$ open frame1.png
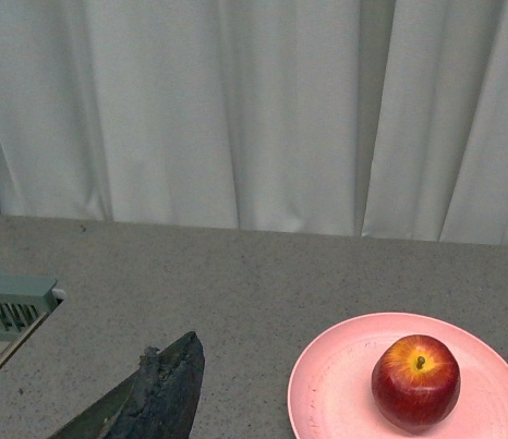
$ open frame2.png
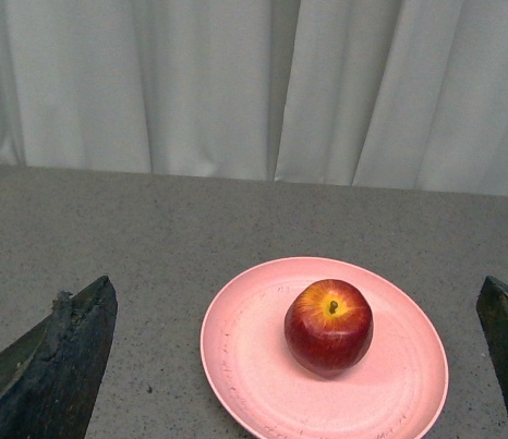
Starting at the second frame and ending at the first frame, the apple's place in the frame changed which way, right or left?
Right.
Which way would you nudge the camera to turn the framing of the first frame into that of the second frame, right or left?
Right.
